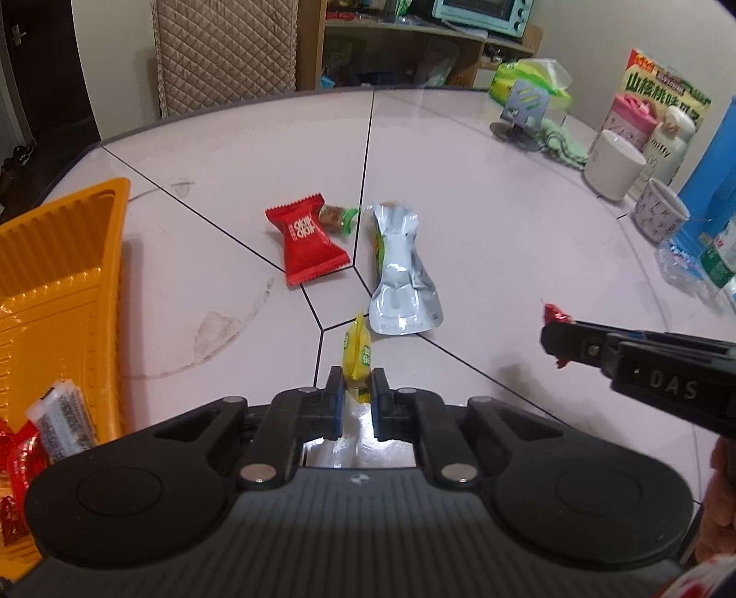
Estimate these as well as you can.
Input: How far away does point (221,357) sit from the point where this was shot? [m]
Output: 0.216 m
Input: Guess how far point (167,60) is from the lens. [m]
Output: 0.704 m
Input: I want to know how far point (248,244) is from the camera. [m]
Output: 0.277 m
Input: what is distance of point (444,60) to the camera
[m]
Output: 1.046 m
Input: what is distance between point (611,414) and point (221,357)
[m]
Output: 0.310 m
